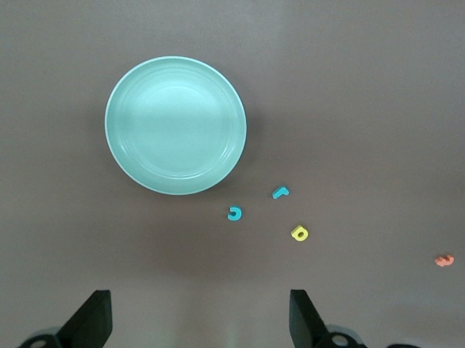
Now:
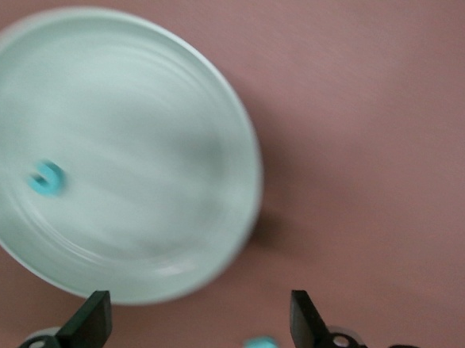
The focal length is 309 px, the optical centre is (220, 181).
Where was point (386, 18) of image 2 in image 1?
[265, 11]
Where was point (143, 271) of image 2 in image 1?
[207, 173]
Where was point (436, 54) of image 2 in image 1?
[294, 16]
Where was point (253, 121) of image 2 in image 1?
[228, 79]
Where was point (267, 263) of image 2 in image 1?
[264, 145]
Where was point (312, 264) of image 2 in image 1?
[285, 136]
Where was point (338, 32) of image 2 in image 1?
[248, 25]
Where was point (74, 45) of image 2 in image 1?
[141, 79]
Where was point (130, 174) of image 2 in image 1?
[183, 128]
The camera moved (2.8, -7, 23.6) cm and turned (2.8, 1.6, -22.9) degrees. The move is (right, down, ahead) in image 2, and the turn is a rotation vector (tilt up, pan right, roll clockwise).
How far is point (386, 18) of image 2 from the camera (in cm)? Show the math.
In image 1: (265, 11)
Lens distortion: small
Without the rotation = (265, 11) rotated by (-2.8, -1.6, 22.9) degrees = (313, 59)
Shift in x = 313 − 386 = -73 px
Pixels from centre = 313 − 220 = 93 px
Depth = (focal length × move right − pixels from centre × move ahead) / shift = (309 × 2.8 − 93 × 23.6) / (-73) = (865.2 − 2194.8) / (-73) = -1329.6 / (-73) = 18.2 cm
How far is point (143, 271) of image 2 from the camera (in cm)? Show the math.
In image 1: (207, 173)
Lens distortion: small
Without the rotation = (207, 173) rotated by (-2.8, -1.6, 22.9) degrees = (200, 182)
Shift in y = 182 − 271 = -89 px
Pixels from centre = 182 − 181 = 1 px
Depth = (focal length × move down − pixels from centre × move ahead) / shift = (309 × (-7) − 1 × 23.6) / (-89) = (-2163 − 23.6) / (-89) = -2186.6 / (-89) = 24.6 cm
